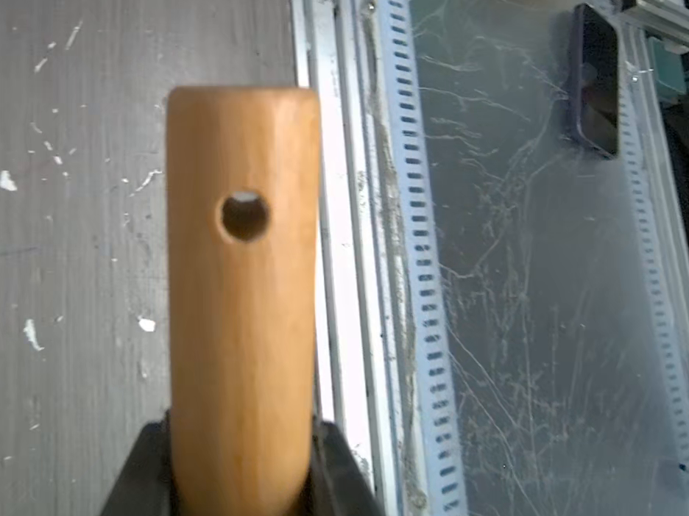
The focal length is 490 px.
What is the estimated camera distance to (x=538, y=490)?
0.487 m

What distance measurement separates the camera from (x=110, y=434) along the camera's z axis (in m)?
0.254

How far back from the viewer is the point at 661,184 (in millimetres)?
707

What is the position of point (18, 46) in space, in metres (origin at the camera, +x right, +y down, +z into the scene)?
(-0.175, -0.106, 0.223)

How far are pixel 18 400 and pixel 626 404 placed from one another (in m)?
0.563

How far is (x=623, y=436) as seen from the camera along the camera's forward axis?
1.911 feet

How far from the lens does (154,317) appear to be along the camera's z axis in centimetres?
27.2

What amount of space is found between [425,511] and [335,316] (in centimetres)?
14.7

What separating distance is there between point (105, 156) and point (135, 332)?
3.71 inches

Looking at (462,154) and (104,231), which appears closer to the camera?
(104,231)

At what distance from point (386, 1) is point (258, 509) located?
1.373ft

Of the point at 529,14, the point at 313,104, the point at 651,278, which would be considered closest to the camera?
the point at 313,104

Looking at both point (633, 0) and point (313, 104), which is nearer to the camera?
point (313, 104)

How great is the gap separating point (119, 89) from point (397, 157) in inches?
8.92

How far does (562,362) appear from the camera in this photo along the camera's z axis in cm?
52.9

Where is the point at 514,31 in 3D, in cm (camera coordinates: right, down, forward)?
(16.9, -22.1, 53.2)

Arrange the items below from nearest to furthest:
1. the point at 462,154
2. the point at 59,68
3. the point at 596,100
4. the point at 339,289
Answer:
the point at 59,68 < the point at 339,289 < the point at 462,154 < the point at 596,100

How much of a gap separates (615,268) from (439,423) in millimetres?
303

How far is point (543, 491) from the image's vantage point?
49.2 cm

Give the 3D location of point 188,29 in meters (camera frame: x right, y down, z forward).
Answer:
(-0.100, -0.139, 0.291)

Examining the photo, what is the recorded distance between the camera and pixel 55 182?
0.236 m

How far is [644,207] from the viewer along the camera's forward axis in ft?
2.197

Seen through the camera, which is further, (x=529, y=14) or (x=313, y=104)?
(x=529, y=14)
